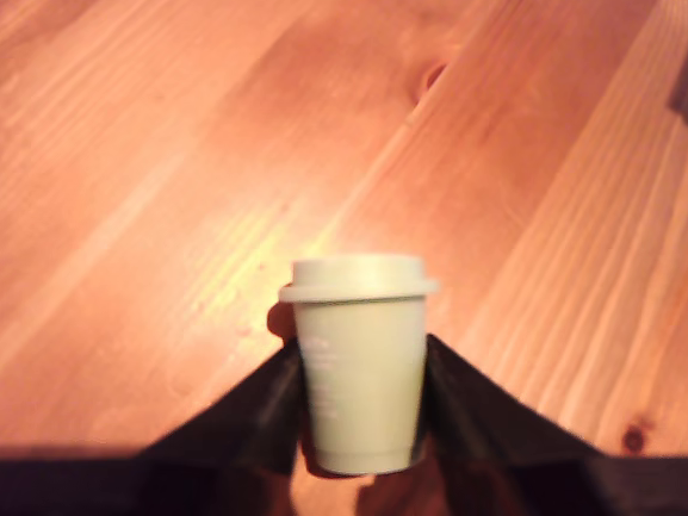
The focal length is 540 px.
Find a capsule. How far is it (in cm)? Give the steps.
Position in the image: (359, 360)
Endpoints: (358, 254), (358, 474)
Apparent span = 474 − 254 = 220 px
True span ≈ 4.4 cm
Depth = focal length × true span / apparent span = 540 × 4.4 / 220 = 10.8 cm
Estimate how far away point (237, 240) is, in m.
0.144
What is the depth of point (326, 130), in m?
0.159
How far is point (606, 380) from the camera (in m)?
0.148
